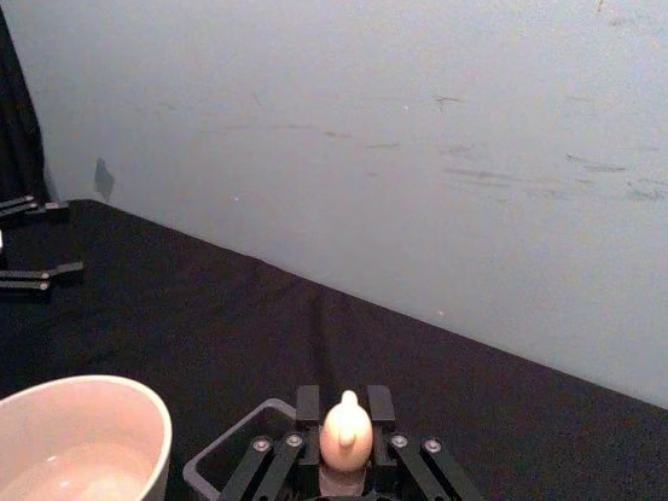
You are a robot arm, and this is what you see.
Prompt: I'm trying to tell which is farther from the camera, the spot at pixel 656,359 or the stirring spoon at 344,432.
(A) the stirring spoon at 344,432
(B) the spot at pixel 656,359
Response: (B) the spot at pixel 656,359

Prompt: Which is nearer to us in this shot, the spot at pixel 480,274 or the spot at pixel 160,296?
(A) the spot at pixel 480,274
(B) the spot at pixel 160,296
Response: (A) the spot at pixel 480,274

Prompt: The spot at pixel 178,138 is how far from the camera?
(A) 629 mm
(B) 1025 mm
Response: (A) 629 mm

Prompt: Which one's further back, the spot at pixel 134,298 or the spot at pixel 562,68?
(A) the spot at pixel 562,68
(B) the spot at pixel 134,298
Response: (B) the spot at pixel 134,298

Prompt: Find the real distance, not the image one, between the spot at pixel 134,298 and the stirring spoon at 344,432.
(A) 800 mm
(B) 453 mm
(C) 257 mm
Response: (B) 453 mm

Prompt: camera to the spot at pixel 271,129 distance pls
(A) 525 mm
(B) 1067 mm
(C) 127 mm
(D) 258 mm
Response: (A) 525 mm

Prompt: What's the distance between the spot at pixel 160,296 and the spot at pixel 178,138?
(A) 450 mm
(B) 226 mm
Response: (B) 226 mm

